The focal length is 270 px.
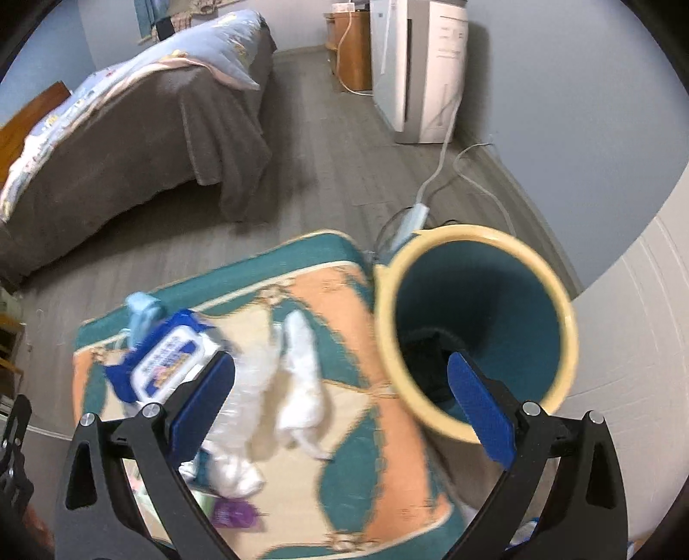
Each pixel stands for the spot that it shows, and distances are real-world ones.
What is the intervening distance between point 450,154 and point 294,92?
3.349 feet

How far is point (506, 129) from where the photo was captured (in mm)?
590

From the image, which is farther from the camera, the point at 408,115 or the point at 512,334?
the point at 408,115

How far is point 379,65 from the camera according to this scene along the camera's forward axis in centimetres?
76.3

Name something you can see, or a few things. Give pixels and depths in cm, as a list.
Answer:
- yellow-rimmed bin [474, 328]: 43.6 cm

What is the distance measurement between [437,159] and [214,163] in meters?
0.71

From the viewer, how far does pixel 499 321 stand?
38.0cm

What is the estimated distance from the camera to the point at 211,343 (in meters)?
0.24

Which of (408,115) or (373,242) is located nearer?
(373,242)

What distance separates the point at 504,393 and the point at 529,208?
74.8 centimetres

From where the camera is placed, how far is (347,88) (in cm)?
117.1

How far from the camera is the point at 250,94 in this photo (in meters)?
0.73

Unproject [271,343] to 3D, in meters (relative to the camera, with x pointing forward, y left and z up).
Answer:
(0.283, 0.077, -0.068)

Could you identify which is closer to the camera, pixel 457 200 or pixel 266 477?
pixel 266 477

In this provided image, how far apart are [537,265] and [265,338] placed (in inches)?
13.99

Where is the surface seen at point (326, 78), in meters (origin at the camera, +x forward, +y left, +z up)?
(1.376, 0.096, 1.348)

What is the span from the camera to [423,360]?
430 millimetres

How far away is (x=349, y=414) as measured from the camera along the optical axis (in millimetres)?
236
